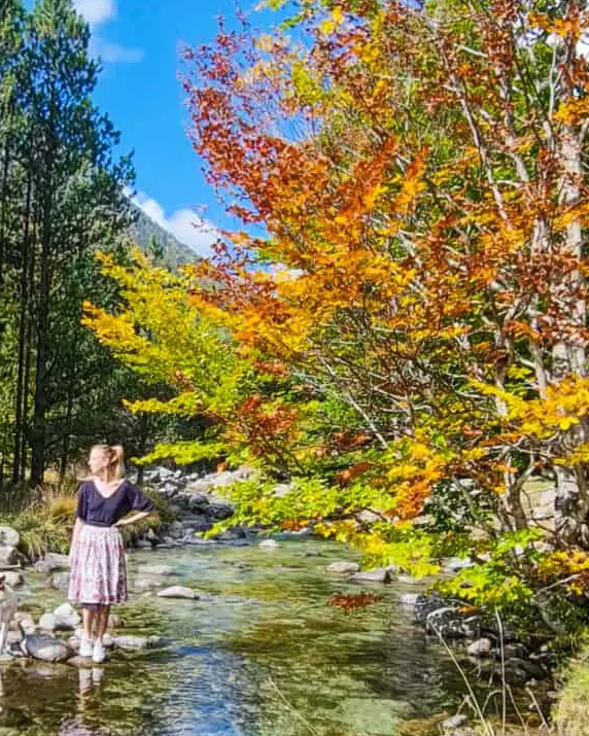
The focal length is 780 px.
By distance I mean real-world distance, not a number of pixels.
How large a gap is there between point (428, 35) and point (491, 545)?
4342 millimetres

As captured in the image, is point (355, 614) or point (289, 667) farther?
point (355, 614)

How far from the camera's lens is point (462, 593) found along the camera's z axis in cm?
564

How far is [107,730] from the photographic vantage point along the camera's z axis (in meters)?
5.39

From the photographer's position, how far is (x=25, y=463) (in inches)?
911

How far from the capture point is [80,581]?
684 centimetres

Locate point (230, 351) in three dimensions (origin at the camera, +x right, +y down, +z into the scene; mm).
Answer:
(-797, -209, 9584)

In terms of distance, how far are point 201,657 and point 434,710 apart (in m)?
2.36

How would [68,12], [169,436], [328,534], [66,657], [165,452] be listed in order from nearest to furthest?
[328,534] → [66,657] → [165,452] → [68,12] → [169,436]

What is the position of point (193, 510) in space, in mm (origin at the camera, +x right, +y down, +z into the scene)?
(-3061, 4249, 23657)

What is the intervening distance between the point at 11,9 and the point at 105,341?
11.8 meters

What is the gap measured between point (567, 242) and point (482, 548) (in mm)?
2673

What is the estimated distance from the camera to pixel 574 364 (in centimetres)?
652

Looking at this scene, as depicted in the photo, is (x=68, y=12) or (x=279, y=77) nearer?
(x=279, y=77)

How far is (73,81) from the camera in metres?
20.0

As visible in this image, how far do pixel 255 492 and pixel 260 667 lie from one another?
1742 mm

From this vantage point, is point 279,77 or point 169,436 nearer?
point 279,77

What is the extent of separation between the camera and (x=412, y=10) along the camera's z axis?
22.3 feet

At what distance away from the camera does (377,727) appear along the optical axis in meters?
5.70

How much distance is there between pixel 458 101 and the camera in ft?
22.8

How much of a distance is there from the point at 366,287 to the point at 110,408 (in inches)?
690

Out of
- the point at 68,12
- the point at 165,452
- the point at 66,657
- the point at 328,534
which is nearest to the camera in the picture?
the point at 328,534

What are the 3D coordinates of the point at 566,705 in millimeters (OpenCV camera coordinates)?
(1847, 2284, 5535)
